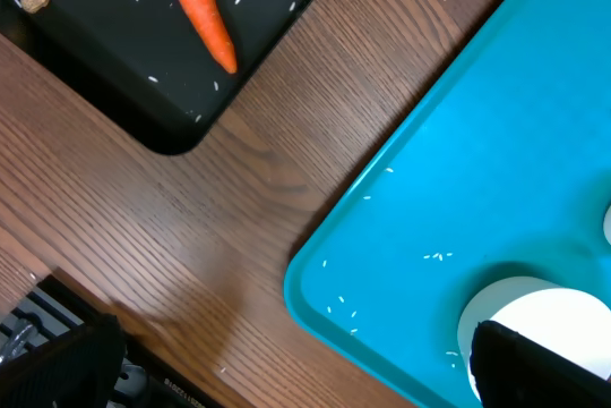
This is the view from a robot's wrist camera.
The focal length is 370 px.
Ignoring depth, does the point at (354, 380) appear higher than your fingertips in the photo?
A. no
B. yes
A
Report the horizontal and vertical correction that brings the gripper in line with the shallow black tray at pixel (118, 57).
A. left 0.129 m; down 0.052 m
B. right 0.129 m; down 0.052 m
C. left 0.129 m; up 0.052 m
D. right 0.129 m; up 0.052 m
C
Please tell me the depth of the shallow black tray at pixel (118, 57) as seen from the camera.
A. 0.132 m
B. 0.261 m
B
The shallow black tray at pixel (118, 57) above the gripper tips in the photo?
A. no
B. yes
B
